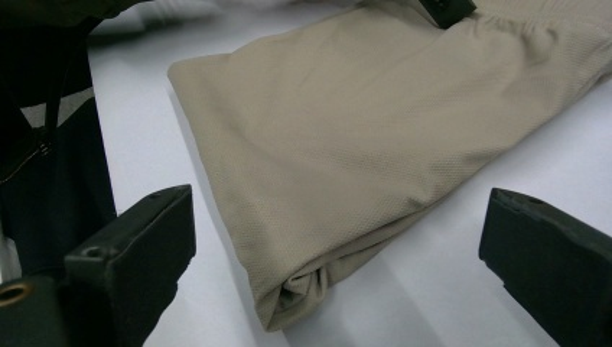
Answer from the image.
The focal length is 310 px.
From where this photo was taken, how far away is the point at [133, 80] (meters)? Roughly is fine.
0.25 m

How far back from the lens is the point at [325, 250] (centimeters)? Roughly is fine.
12 cm

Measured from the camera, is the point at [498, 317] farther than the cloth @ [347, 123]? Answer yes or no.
no

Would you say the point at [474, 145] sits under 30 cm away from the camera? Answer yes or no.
yes

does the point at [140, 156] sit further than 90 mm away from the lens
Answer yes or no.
yes

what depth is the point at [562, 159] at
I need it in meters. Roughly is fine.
0.16 m

